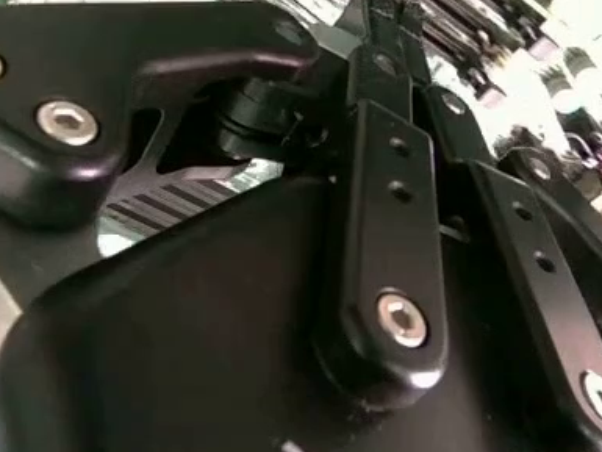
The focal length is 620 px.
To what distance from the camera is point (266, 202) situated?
0.291 feet

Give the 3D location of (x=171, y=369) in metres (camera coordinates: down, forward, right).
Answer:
(0.014, 0.063, -0.013)

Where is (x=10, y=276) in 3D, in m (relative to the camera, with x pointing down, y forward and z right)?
(0.006, 0.073, -0.033)

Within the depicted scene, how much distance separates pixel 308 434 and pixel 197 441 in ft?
0.038

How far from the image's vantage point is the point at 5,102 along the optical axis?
74 millimetres

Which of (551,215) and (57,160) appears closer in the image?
(57,160)

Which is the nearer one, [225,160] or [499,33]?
[225,160]

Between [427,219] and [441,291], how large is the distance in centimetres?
1.3

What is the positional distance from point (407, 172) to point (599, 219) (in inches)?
1.95

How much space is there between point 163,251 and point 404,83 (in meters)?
0.071

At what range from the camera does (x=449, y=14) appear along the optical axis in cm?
17.3

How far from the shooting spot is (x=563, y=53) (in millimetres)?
184

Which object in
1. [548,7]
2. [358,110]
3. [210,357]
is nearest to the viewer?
[210,357]

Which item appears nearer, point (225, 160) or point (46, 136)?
point (46, 136)

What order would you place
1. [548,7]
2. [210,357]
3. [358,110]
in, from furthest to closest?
[548,7]
[358,110]
[210,357]

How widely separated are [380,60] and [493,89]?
0.060 m

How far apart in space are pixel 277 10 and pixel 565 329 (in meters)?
0.081

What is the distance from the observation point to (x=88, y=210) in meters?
0.080

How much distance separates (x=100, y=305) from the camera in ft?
0.212

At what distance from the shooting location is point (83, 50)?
3.43 inches

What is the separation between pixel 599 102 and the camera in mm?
195

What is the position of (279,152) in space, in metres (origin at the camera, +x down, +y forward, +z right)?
(-0.014, 0.119, -0.004)

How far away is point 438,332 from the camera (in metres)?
0.073
